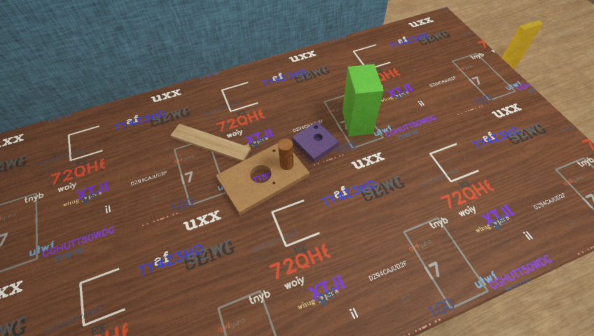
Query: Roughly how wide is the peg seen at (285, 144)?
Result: ~24 mm.
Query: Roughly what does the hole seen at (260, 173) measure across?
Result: ~36 mm.
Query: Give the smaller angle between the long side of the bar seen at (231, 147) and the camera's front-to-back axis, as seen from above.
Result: ~66 degrees.
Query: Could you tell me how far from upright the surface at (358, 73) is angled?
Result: ~90 degrees.
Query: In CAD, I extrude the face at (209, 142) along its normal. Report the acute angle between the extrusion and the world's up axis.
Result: ~0 degrees.
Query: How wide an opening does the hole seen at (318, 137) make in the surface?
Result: ~17 mm.
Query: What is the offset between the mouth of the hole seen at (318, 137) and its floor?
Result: ~12 mm.
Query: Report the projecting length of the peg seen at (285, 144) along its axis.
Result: ~58 mm.
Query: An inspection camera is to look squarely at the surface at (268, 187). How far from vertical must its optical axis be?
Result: ~1 degree.
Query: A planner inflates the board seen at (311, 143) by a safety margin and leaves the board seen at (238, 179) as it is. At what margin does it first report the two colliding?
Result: ~15 mm.
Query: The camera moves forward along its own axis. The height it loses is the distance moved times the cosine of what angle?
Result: ~33 degrees.
